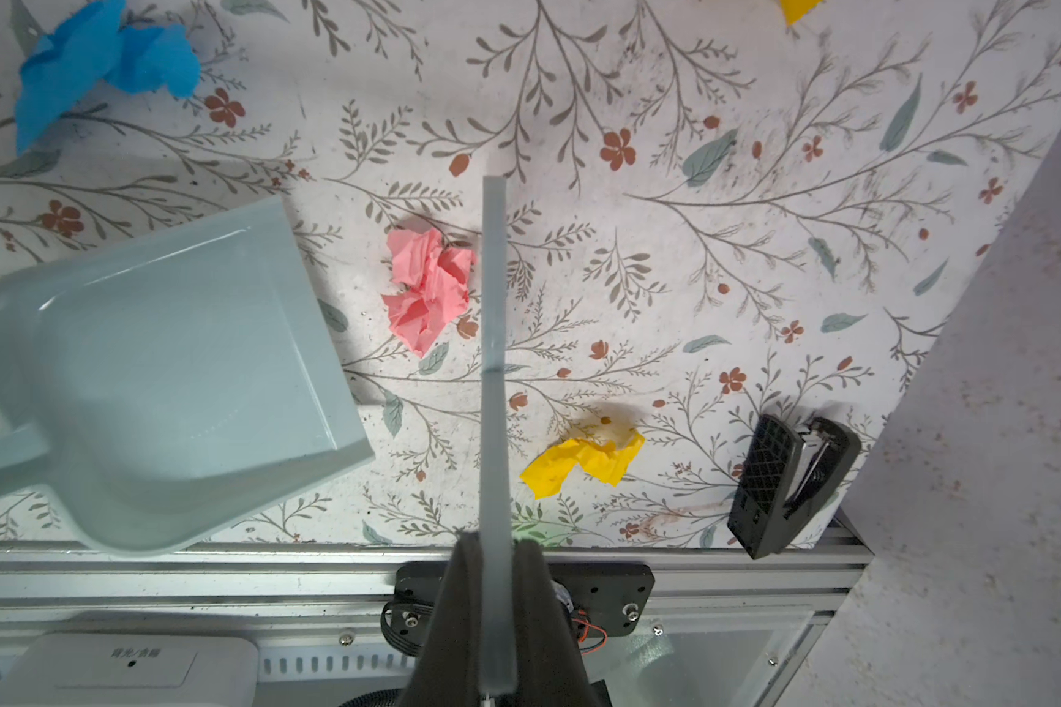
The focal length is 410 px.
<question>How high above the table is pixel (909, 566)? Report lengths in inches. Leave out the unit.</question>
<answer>0.9</answer>
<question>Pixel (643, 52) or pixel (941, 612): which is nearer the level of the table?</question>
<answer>pixel (643, 52)</answer>
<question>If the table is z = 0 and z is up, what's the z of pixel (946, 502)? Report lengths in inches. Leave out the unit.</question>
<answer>0.7</answer>
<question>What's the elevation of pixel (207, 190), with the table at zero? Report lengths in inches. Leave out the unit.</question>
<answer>0.0</answer>
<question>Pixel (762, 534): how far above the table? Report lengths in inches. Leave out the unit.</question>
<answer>1.2</answer>
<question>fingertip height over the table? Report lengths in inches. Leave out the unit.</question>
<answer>5.8</answer>
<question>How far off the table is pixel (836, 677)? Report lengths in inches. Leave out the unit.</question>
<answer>1.0</answer>
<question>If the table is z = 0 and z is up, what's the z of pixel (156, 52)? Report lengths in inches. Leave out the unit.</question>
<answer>0.6</answer>
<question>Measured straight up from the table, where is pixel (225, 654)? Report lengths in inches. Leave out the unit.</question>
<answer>0.6</answer>
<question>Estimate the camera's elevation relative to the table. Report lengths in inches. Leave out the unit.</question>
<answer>8.4</answer>
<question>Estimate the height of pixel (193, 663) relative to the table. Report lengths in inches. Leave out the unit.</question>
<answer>0.9</answer>
